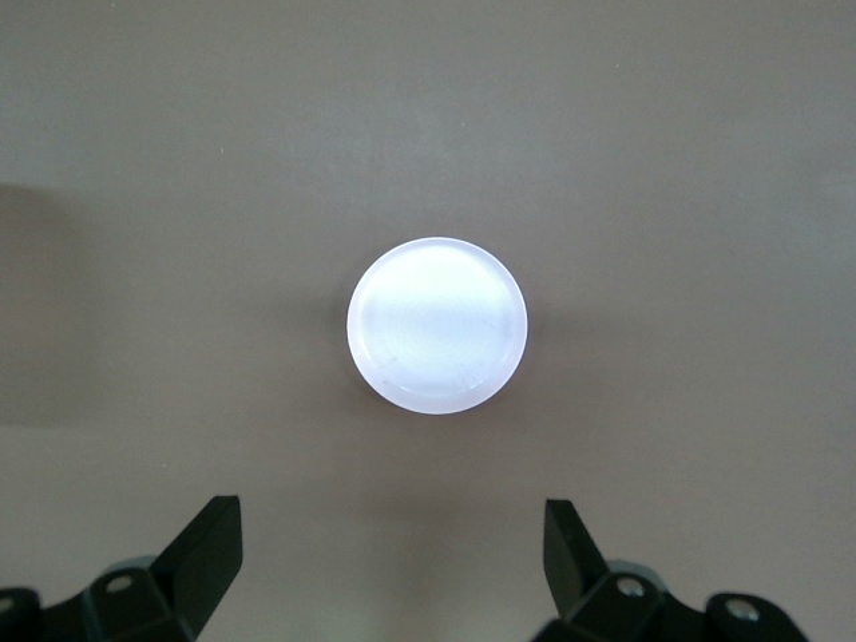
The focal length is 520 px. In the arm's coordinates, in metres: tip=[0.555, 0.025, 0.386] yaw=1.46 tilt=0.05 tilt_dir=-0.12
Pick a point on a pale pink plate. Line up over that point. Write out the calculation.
Pale pink plate: pixel (438, 325)
Where the gripper would land: (417, 321)
Gap right in the image ≈ 0.022 m
Gap up in the image ≈ -0.005 m
Image right, in the arm's axes = (cos(yaw), sin(yaw)) = (cos(1.46), sin(1.46)) = (0.111, 0.994)
Image up, in the arm's axes = (-sin(yaw), cos(yaw)) = (-0.994, 0.111)
Move = gap right · image right + gap up · image up = 0.022 · (0.111, 0.994) + (-0.005) · (-0.994, 0.111) = (0.007, 0.021) m
Goal = tip + move = (0.555, 0.025) + (0.007, 0.021) = (0.562, 0.046) m
Length of the move = √(0.007² + 0.021²) = 0.022 m
Lined up already (within 0.02 m)? 0.022 ≥ 0.02, so no
